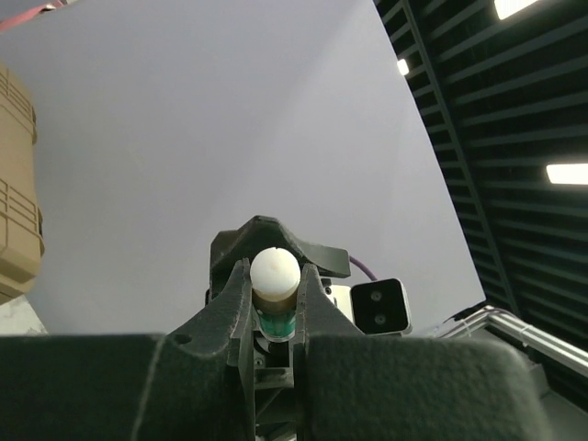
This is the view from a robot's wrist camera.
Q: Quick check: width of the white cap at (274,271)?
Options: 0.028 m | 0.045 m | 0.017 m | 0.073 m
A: 0.017 m
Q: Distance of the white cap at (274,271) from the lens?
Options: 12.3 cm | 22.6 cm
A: 12.3 cm
